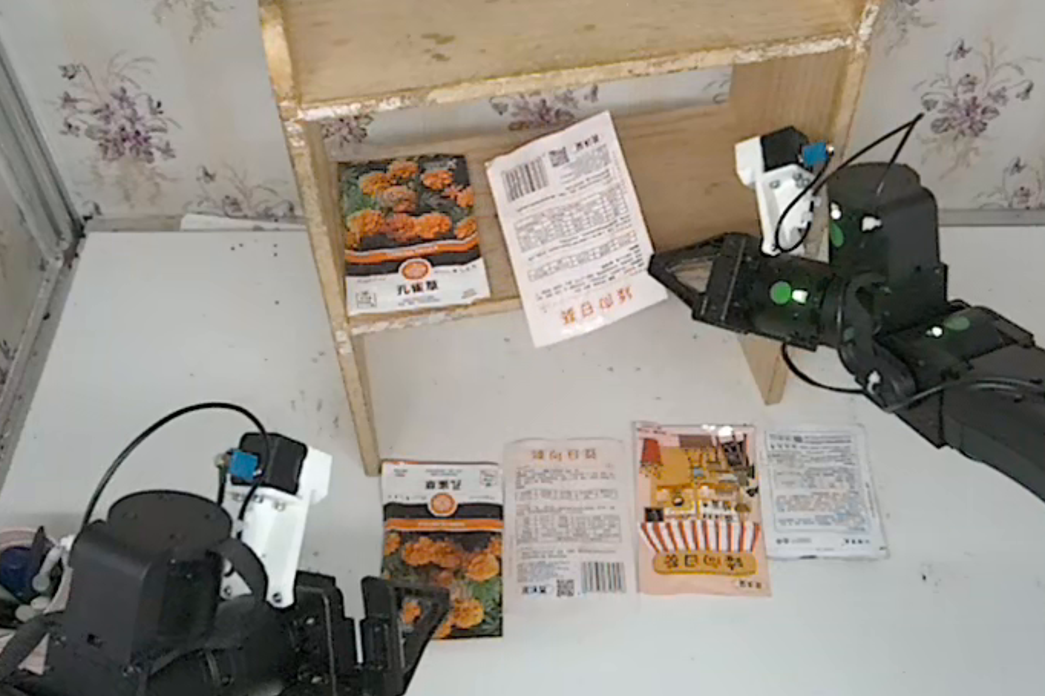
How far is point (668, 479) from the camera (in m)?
1.02
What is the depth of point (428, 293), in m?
0.88
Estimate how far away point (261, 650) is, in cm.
58.3
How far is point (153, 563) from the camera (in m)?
0.49
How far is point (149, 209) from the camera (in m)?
1.25
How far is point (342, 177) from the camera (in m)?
0.96
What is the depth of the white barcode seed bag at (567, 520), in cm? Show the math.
Edges: (567, 436), (567, 603)
True size ~ 15.6 cm
Size in the image = 603 - 436 = 167 px
Focal length ~ 1120 px
Depth = focal length * true size / size in the image = 1120 * 15.6 / 167 = 104.6 cm
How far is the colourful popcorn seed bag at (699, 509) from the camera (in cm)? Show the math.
Edges: (632, 509), (766, 509)
True size ~ 12.0 cm
Size in the image = 766 - 632 = 134 px
Depth = focal length * true size / size in the image = 1120 * 12.0 / 134 = 100.3 cm
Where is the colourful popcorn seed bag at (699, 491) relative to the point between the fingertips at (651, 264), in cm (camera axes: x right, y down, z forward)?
5.6, 19.6, 15.9
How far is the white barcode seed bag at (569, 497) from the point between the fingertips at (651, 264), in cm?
26.3
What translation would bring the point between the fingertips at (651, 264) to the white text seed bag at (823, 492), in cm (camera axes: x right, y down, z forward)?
16.8, 19.7, 15.8
